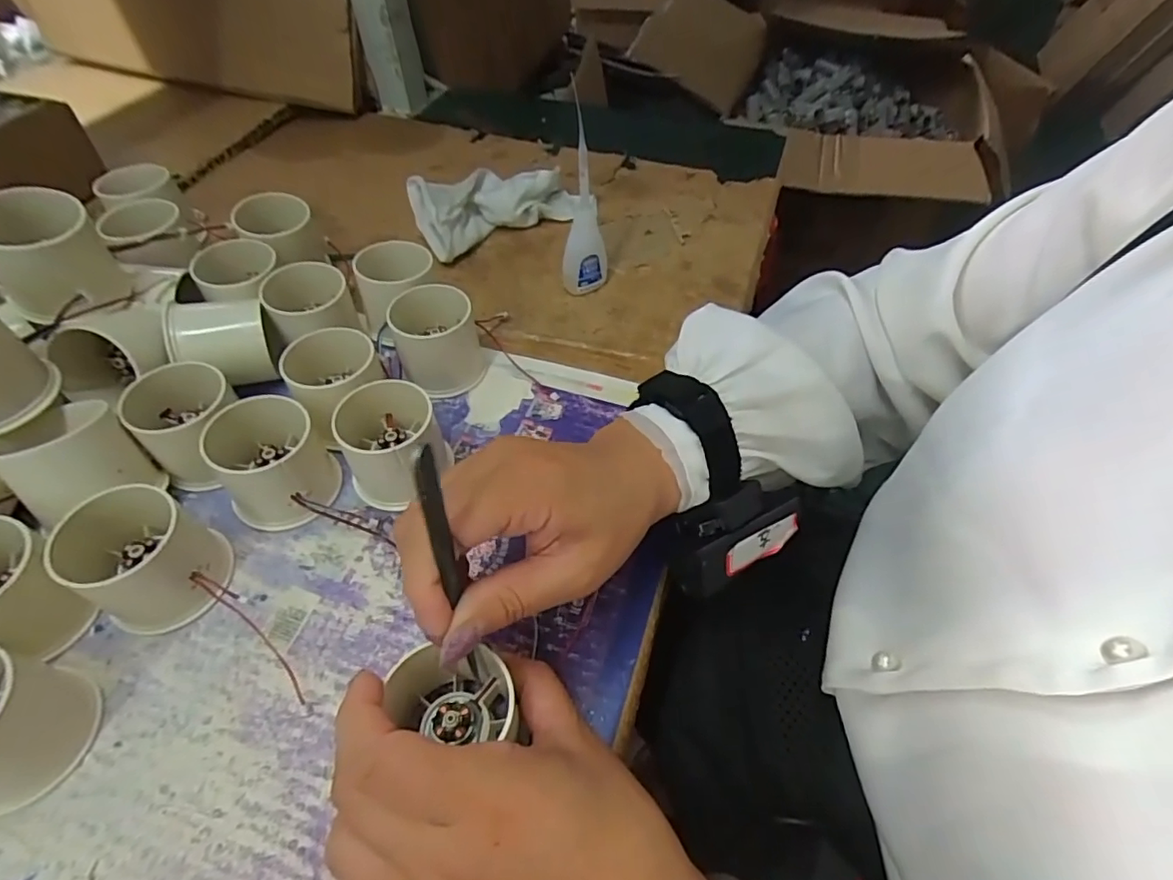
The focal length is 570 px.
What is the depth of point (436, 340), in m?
0.342
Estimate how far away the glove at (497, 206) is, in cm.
48.3
